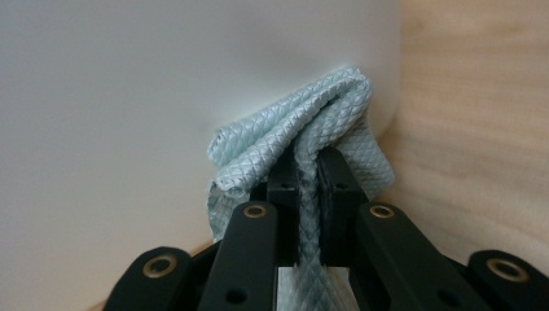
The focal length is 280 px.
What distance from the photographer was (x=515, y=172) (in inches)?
4.83

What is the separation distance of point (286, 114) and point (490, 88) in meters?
0.120

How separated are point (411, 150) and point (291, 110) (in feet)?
0.273

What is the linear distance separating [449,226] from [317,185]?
0.075 meters

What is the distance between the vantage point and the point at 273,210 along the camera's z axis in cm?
7.3

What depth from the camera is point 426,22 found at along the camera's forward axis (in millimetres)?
181

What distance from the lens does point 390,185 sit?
136 millimetres

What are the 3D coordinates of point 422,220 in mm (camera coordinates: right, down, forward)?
(68, 30, 128)

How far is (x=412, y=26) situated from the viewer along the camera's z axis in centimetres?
18.4

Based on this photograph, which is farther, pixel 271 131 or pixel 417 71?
pixel 417 71

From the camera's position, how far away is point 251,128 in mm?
96

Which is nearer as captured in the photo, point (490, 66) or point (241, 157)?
point (241, 157)

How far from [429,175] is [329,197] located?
3.36 inches

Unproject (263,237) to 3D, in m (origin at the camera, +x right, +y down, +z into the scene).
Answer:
(-0.002, 0.018, 0.063)

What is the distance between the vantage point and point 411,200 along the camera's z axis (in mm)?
134

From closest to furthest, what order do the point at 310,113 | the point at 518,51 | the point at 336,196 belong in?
1. the point at 336,196
2. the point at 310,113
3. the point at 518,51

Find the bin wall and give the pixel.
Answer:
[130,97]

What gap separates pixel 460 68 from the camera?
15.7 cm

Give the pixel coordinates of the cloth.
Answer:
(304, 117)
